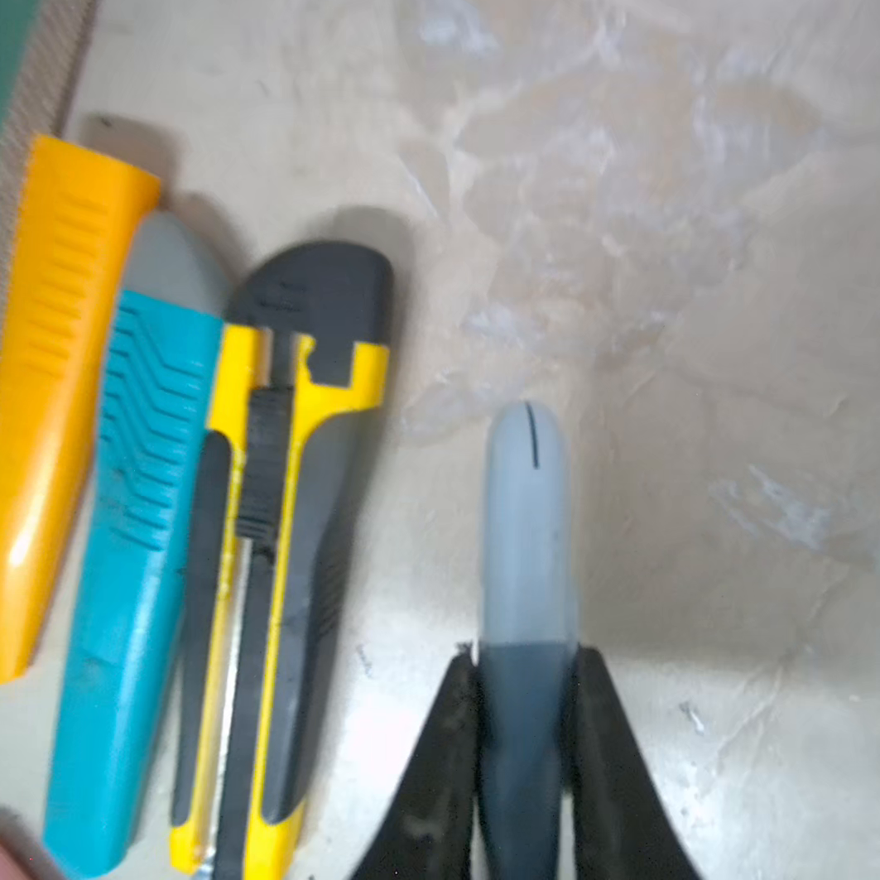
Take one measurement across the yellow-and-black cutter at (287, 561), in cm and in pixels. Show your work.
Real size ≈ 3.7 cm
Edge pixels: (190, 545), (346, 572)
Apparent size = sqrt((346 - 190)^2 + (572 - 545)^2) = 158 px
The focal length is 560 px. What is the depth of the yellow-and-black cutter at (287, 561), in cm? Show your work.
Depth = focal length * real size / apparent size = 560 * 3.7 / 158 = 13.1 cm
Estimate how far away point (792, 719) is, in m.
0.124
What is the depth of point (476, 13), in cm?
14.1
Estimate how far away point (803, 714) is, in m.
0.124
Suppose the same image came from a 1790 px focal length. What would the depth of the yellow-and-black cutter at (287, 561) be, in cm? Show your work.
Depth = focal length * real size / apparent size = 1790 * 3.7 / 158 = 41.9 cm
